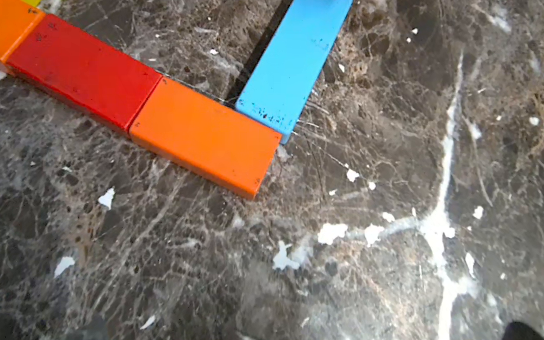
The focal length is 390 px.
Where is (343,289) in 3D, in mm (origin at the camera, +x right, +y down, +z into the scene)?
(32, 48, 180)

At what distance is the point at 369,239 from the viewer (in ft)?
0.612

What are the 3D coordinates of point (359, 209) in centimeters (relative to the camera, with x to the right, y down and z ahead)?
(4.2, 1.6, 19.0)

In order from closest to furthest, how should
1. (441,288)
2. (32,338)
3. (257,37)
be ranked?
(32,338) < (441,288) < (257,37)

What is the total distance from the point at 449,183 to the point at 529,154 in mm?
53

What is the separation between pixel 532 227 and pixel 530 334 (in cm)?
13.5

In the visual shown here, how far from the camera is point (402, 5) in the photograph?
0.226 m

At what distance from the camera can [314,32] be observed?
7.74 inches

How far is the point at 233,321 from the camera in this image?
17.2 cm

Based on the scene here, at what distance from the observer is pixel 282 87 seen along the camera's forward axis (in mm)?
187

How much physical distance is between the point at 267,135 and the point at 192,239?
5.3 cm

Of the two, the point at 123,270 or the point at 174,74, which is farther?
the point at 174,74

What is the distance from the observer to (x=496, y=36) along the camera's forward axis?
0.228m

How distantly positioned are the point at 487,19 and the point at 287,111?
0.151 metres

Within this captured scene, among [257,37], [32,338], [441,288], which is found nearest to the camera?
[32,338]

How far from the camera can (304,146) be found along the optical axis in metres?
0.195

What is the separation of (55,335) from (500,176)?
21.2cm

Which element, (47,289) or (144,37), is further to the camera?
(144,37)

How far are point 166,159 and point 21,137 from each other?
63 millimetres

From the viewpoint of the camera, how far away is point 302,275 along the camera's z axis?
7.05 inches

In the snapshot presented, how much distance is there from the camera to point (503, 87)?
0.218 m

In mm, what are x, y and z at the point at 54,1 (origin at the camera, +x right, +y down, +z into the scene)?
(-110, -81, 200)

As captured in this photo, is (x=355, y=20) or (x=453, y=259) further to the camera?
(x=355, y=20)
